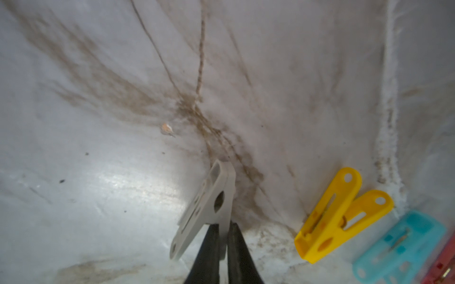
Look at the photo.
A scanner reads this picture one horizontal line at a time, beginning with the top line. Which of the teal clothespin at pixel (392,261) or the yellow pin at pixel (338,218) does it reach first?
the yellow pin
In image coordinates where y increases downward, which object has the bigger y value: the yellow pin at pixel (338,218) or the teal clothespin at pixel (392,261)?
the teal clothespin
